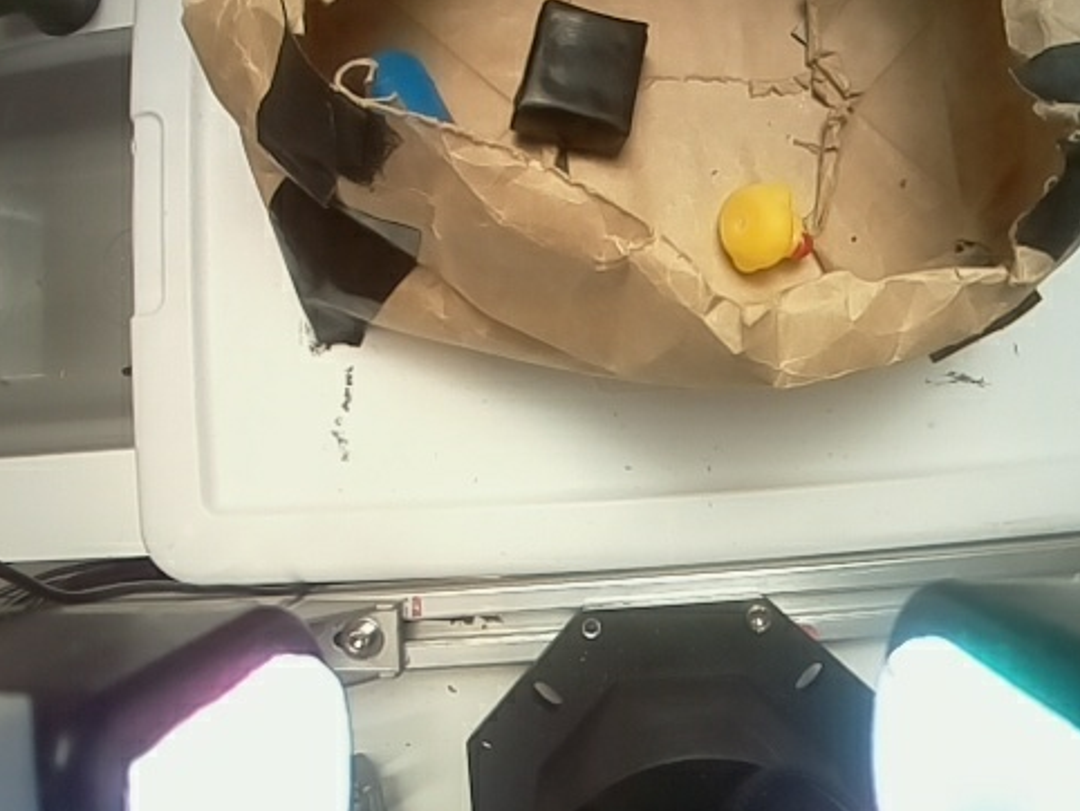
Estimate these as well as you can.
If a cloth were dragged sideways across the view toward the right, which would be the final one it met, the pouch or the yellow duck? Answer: The yellow duck.
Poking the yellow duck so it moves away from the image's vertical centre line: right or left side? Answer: Left.
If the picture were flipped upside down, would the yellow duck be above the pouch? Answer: Yes.
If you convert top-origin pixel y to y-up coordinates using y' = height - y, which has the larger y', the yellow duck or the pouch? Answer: The pouch.
